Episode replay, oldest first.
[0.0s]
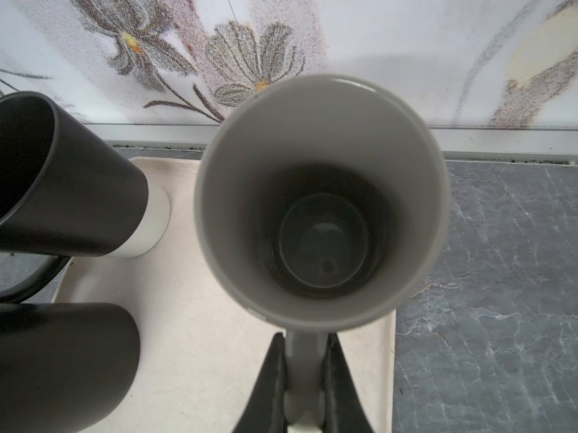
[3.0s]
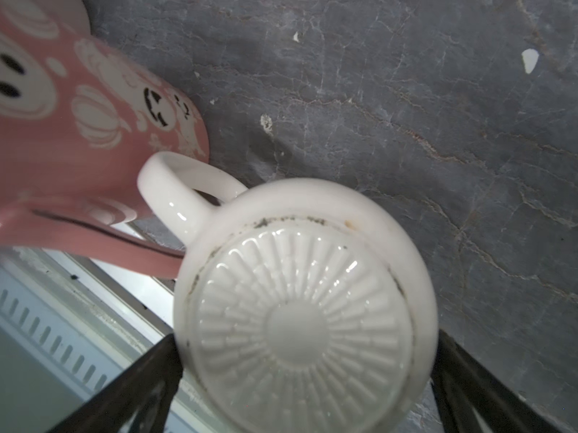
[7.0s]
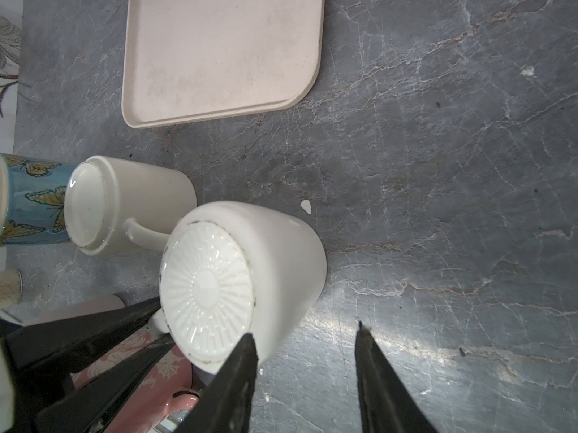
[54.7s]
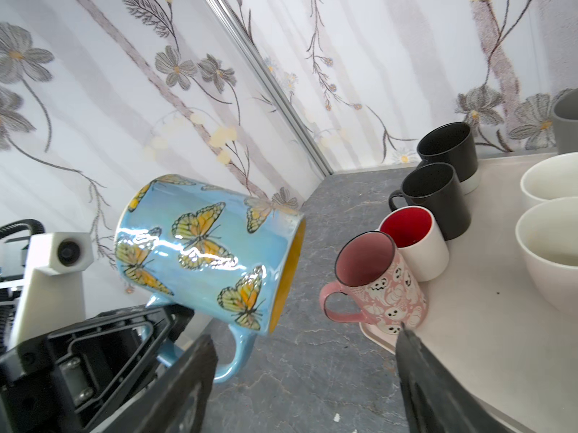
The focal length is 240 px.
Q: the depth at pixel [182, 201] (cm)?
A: approximately 16.4 cm
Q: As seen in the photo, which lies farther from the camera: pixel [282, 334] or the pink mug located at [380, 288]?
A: pixel [282, 334]
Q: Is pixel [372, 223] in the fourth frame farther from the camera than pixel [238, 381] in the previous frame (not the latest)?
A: yes
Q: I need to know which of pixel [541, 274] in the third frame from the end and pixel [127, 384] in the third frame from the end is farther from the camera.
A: pixel [541, 274] in the third frame from the end
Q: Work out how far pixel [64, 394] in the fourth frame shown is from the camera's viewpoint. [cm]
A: approximately 17.3 cm
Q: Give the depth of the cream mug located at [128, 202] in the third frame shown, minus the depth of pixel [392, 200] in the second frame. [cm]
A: 6.1 cm
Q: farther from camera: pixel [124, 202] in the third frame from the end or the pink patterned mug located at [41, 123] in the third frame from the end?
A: pixel [124, 202] in the third frame from the end
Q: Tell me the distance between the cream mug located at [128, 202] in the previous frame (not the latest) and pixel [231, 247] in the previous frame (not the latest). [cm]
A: approximately 13.4 cm
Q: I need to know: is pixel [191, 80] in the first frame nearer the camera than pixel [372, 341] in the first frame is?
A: no
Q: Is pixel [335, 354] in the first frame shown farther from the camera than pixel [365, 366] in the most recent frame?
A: no
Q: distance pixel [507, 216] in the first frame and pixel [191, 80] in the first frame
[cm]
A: approximately 28.2 cm
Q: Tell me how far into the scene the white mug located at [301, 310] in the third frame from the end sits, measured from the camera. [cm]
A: approximately 7.8 cm
